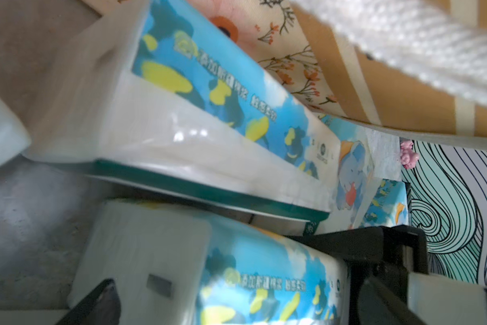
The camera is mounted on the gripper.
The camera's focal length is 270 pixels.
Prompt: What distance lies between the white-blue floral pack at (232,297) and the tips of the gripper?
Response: The gap is 0.8 centimetres.

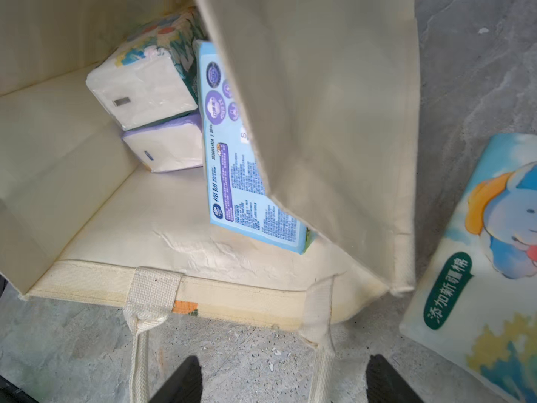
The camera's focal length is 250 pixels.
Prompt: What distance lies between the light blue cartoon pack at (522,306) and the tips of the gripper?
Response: The gap is 13.9 centimetres.

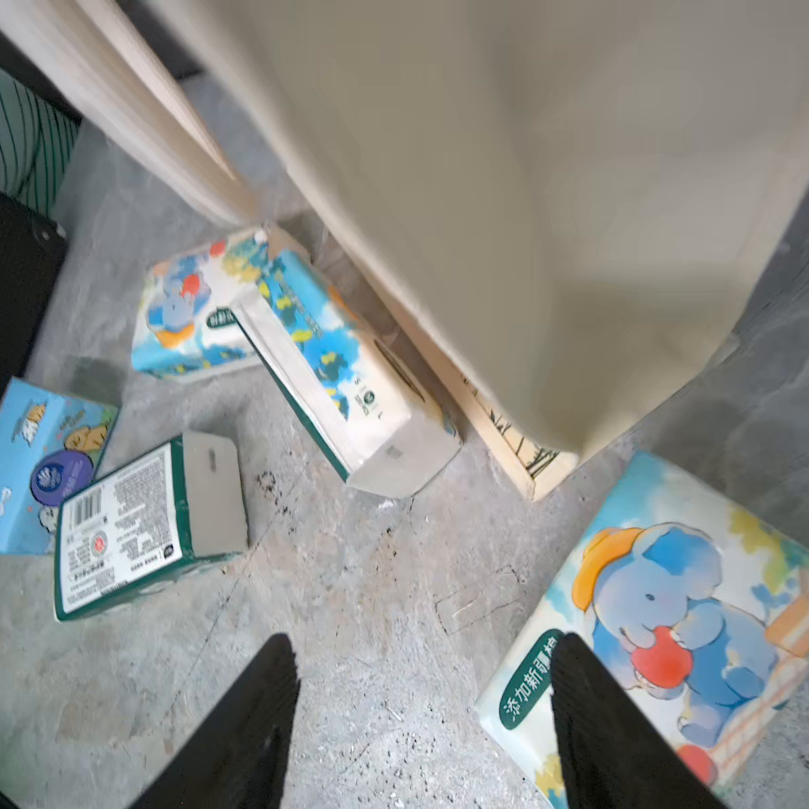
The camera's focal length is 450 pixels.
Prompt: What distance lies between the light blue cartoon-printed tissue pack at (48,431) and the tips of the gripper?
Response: The gap is 43.5 centimetres.

